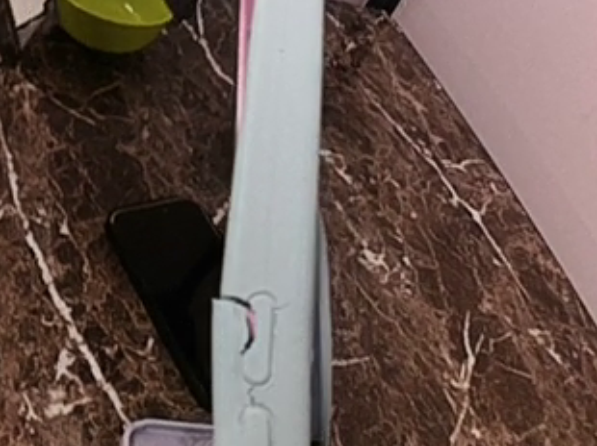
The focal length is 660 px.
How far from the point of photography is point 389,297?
508 mm

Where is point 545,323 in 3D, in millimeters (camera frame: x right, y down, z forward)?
(228, 96, 578)

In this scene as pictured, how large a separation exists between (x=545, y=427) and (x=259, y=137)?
1.589 feet

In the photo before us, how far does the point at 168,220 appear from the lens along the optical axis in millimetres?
439

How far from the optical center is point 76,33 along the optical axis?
50.3 cm

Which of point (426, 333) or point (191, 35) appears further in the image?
point (191, 35)

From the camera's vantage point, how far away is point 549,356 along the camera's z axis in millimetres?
550

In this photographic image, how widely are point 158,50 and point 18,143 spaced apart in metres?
0.188

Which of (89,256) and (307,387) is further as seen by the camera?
(89,256)

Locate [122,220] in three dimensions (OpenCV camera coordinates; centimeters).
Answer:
(-11.5, -0.1, 42.3)

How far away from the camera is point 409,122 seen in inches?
27.25

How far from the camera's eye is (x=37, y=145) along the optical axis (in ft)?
1.443

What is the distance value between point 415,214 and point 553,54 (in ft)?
0.889

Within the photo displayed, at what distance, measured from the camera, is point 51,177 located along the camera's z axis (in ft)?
1.403

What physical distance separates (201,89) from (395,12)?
0.440m

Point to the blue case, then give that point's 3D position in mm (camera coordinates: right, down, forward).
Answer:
(266, 260), at (-4, 5, 83)

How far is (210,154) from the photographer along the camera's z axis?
0.519 meters
